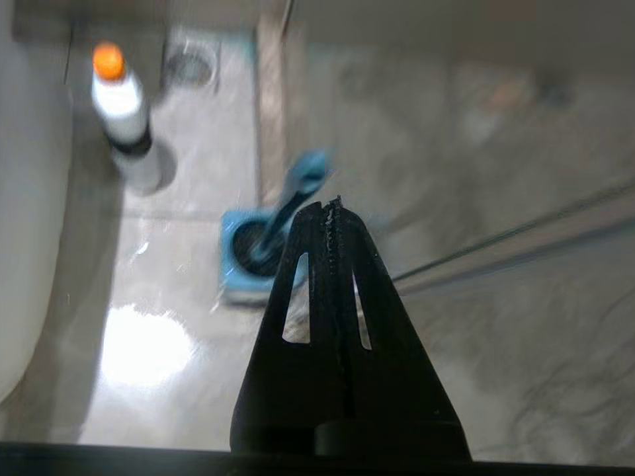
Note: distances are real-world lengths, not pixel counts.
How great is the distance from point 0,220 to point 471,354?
670 mm

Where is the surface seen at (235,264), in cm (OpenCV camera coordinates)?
(-9.7, 3.1, 49.2)

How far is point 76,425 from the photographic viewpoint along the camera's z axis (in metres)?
0.535

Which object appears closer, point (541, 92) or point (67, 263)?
point (67, 263)

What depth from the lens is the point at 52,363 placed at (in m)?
0.544

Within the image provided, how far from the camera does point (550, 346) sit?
28.87 inches

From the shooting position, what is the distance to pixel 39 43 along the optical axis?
0.642 m

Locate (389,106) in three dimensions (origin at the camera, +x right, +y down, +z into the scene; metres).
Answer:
(0.130, -0.242, 0.795)

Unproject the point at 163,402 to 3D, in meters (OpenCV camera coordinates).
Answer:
(-0.216, 0.230, 0.575)

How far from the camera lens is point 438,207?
0.765m

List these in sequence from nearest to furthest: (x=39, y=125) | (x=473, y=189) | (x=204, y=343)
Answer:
(x=39, y=125) < (x=204, y=343) < (x=473, y=189)

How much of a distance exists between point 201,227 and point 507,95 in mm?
657

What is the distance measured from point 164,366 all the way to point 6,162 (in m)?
0.335

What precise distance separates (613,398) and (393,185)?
0.505 meters

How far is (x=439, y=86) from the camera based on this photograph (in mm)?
839

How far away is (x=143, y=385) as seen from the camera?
0.573 meters

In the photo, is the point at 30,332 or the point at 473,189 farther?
the point at 473,189

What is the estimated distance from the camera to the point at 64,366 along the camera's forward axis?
1.797 ft

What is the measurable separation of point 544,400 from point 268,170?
0.577 meters

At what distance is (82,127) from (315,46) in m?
0.423

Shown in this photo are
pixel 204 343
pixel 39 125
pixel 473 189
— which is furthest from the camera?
pixel 473 189

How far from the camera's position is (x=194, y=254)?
0.641 metres
